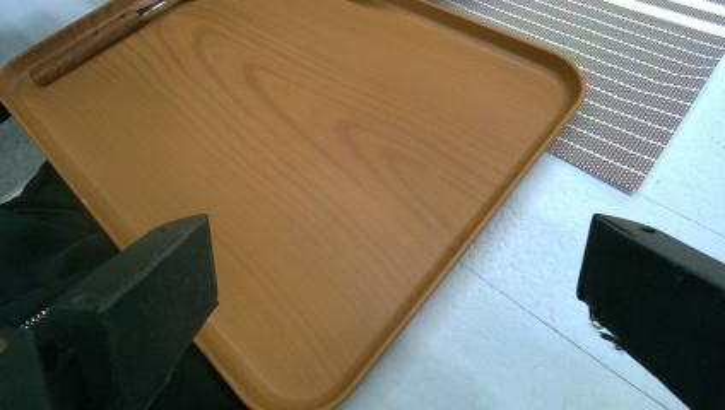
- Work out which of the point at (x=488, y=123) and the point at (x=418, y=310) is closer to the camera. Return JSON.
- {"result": "point at (x=418, y=310)"}
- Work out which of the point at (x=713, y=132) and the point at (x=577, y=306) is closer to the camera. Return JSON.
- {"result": "point at (x=577, y=306)"}
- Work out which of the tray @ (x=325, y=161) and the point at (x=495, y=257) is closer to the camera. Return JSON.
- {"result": "point at (x=495, y=257)"}
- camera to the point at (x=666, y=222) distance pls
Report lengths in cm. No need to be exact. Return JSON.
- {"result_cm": 19}
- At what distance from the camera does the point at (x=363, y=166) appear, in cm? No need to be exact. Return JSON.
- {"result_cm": 22}
